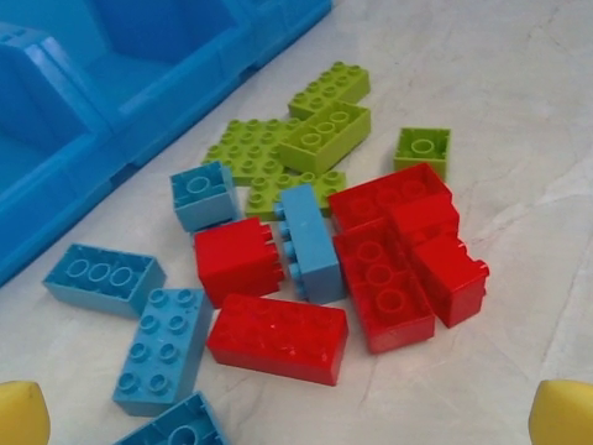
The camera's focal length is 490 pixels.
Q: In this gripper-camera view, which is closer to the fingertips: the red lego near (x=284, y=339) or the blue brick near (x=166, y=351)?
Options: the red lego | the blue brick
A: the red lego
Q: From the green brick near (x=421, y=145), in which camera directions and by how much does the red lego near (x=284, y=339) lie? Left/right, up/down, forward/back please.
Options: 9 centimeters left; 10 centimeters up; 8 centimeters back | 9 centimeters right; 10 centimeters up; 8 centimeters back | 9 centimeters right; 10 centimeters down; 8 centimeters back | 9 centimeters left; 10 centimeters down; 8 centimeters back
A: 9 centimeters left; 10 centimeters down; 8 centimeters back
